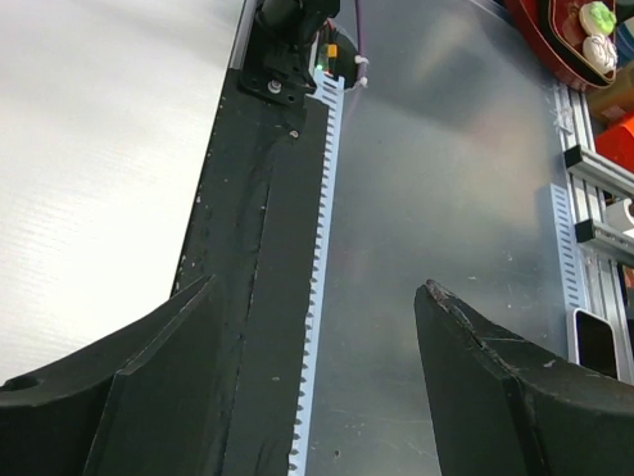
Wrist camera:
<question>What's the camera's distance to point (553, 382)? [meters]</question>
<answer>0.076 m</answer>
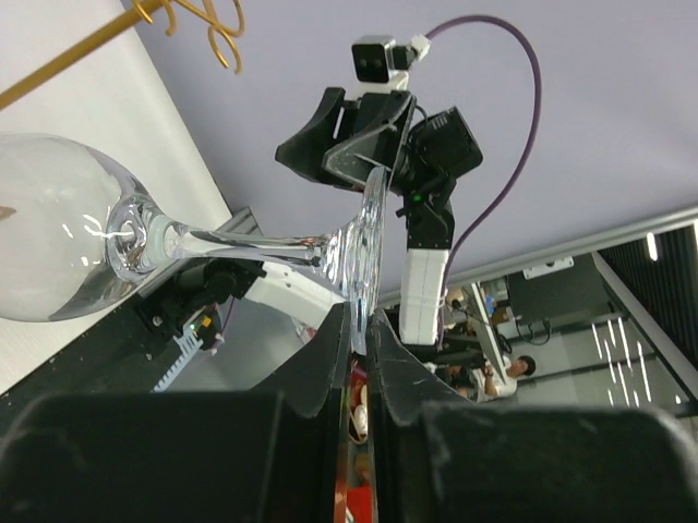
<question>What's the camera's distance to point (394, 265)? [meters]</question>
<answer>0.955 m</answer>
